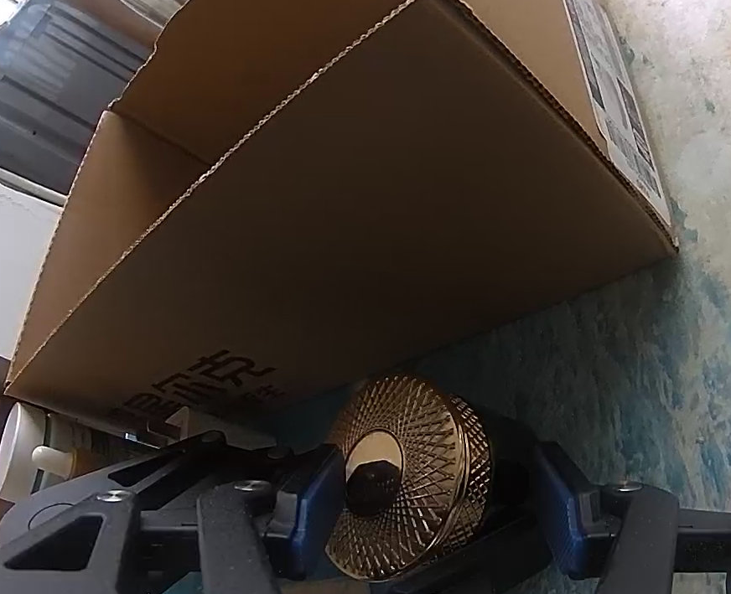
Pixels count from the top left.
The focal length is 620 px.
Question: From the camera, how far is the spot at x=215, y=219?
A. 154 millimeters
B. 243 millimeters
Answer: A

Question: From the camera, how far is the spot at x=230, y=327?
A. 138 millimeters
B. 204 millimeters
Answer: B

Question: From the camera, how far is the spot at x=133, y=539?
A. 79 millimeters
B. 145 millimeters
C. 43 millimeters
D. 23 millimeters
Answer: A

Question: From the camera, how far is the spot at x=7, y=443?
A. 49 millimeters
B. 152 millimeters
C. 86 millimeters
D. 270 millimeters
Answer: D

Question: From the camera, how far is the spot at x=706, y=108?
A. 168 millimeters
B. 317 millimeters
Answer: A

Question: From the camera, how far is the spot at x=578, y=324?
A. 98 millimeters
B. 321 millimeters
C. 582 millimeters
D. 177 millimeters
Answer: D

